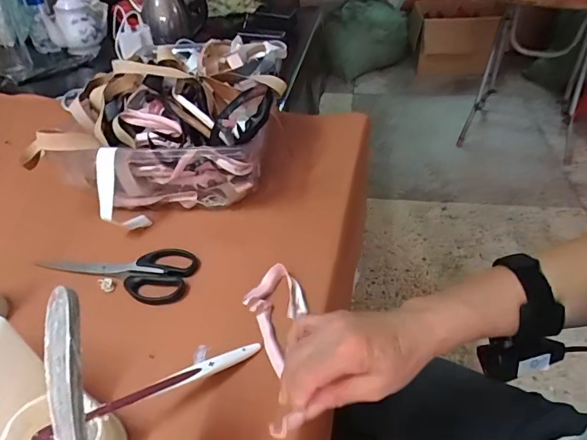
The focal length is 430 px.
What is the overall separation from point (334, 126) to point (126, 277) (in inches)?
15.87

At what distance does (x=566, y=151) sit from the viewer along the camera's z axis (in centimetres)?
184.8

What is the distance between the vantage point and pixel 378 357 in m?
0.310

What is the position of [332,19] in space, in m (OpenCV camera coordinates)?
(0.162, -0.834, 1.827)

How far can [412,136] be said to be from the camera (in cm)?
188.1

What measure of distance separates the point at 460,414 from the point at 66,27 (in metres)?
1.155

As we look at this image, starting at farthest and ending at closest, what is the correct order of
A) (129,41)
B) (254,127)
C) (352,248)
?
1. (129,41)
2. (352,248)
3. (254,127)

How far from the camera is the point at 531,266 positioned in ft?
1.147

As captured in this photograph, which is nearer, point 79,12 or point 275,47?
point 275,47

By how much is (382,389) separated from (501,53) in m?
2.196

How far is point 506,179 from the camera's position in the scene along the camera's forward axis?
177.7 cm

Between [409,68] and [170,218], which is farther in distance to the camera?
[409,68]

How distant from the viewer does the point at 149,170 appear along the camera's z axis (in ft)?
1.838

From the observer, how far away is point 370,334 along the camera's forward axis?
1.050ft

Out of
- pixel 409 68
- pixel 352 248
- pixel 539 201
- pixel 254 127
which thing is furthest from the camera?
pixel 409 68

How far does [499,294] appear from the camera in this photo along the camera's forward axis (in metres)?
0.347

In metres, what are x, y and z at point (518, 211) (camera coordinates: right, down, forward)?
(0.853, -0.031, 1.618)

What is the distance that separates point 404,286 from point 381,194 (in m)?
0.469

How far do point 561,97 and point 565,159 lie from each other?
299mm

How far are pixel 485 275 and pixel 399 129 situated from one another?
1621mm

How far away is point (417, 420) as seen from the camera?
515 millimetres

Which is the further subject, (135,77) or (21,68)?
(21,68)

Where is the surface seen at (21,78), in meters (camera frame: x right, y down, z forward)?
(-0.616, -0.320, 1.002)
